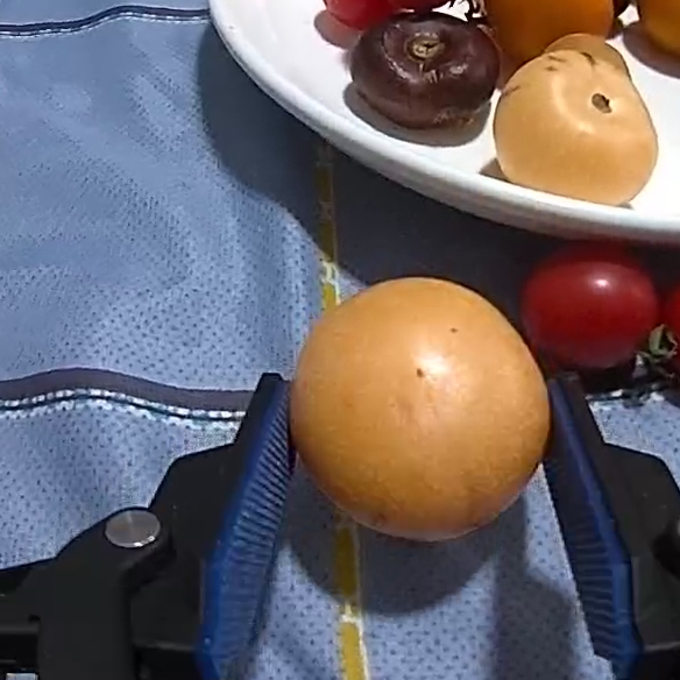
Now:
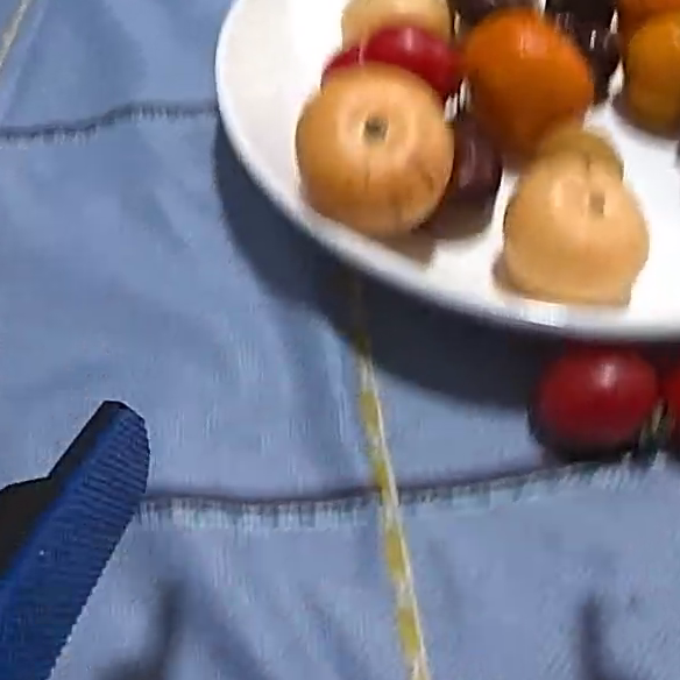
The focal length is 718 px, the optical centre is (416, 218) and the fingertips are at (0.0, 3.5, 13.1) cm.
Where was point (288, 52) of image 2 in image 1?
out of view
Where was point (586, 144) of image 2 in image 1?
[593, 47]
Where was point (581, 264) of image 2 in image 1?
[581, 159]
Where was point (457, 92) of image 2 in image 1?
out of view
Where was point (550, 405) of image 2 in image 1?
[536, 312]
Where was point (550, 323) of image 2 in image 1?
[541, 206]
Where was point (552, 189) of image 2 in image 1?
[553, 80]
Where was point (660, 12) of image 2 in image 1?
out of view
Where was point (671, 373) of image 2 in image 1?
[675, 293]
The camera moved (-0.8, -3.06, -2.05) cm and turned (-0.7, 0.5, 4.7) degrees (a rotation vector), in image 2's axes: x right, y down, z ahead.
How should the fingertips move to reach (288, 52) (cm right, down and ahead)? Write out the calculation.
In image 1: out of view, so can't triangulate
Depth ≈ 26.4 cm
Right of the camera ≈ -4.8 cm
Down from the camera ≈ -6.3 cm
Offset = (right, down, depth) − fingertips = (-4.8, -6.3, 26.4) − (0.0, 3.5, 13.1) = (-4.8, -9.8, 13.3) cm
Is that point where the fingertips would close? no
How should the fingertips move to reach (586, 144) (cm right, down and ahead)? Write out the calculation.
In image 1: (593, 47)
Lens distortion: small
With the camera's turn undone = (593, 47) rotated by (0.7, -0.5, -4.7) degrees = (572, 24)
Disparity in y = 24 − 144 = -120 px
Pixels from centre = 24 − 218 = -194 px
Depth = (focal length × move down − pixels from centre × move ahead) ÷ disparity = (718 × (-3.06) − (-194) × (-2.05)) ÷ (-120) = (-2197.08 − 397.7) ÷ (-120) = -2594.78 ÷ (-120) = 21.6 cm
Right of the camera ≈ 5.3 cm
Down from the camera ≈ -2.3 cm
Offset = (right, down, depth) − fingertips = (5.3, -2.3, 21.6) − (0.0, 3.5, 13.1) = (5.3, -5.8, 8.5) cm
Is that point where the fingertips would close? no
